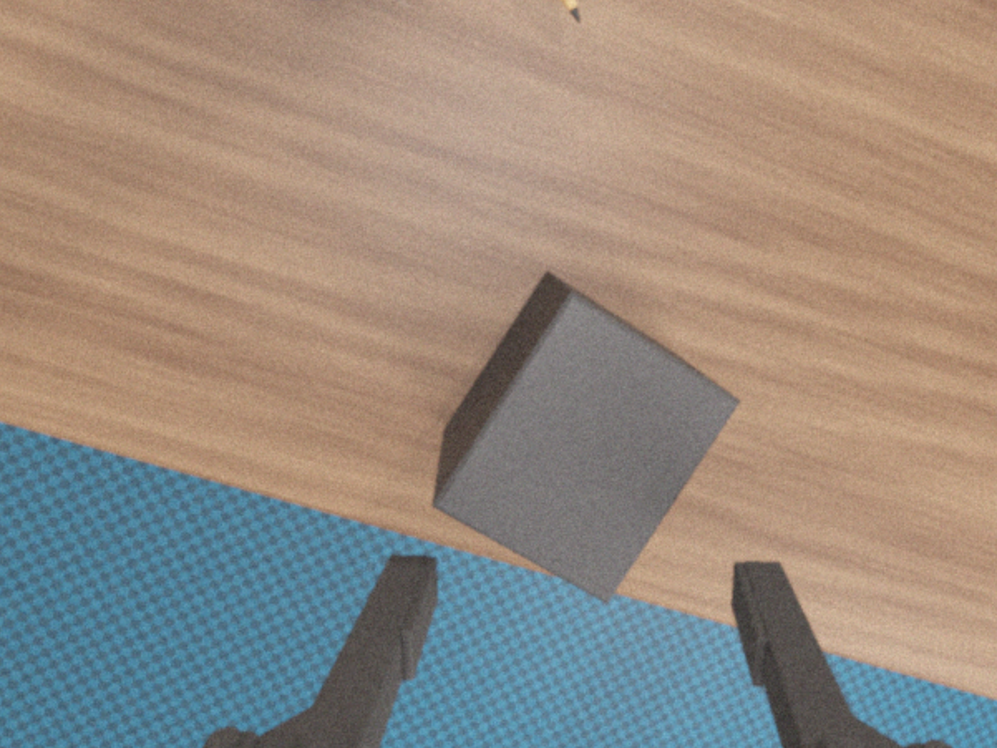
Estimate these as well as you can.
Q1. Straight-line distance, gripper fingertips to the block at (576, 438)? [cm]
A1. About 3.7cm straight-line.

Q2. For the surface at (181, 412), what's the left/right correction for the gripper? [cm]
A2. It's 10.9cm left.

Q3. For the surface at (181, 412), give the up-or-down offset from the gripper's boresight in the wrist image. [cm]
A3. Should be 2.5cm up.

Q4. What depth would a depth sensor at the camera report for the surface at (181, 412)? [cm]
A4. Depth: 20.9cm.

